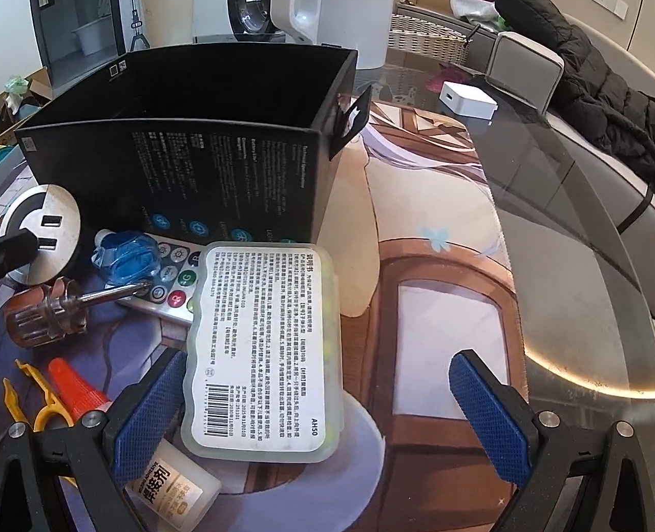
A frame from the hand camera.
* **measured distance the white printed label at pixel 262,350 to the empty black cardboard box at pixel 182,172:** 0.073 m
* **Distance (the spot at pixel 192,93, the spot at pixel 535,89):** 0.796 m
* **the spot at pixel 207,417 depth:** 0.085 m
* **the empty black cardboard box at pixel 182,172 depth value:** 0.108 m
